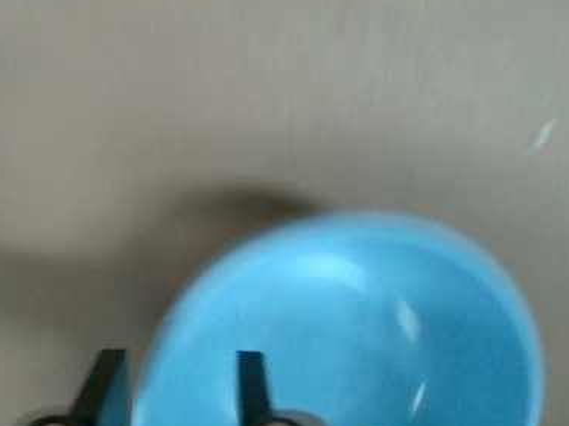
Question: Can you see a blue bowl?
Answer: yes

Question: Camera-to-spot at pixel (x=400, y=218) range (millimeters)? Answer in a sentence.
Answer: It's about 242mm away.

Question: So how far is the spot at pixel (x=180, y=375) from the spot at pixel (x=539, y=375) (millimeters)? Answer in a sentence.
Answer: I get 117mm.

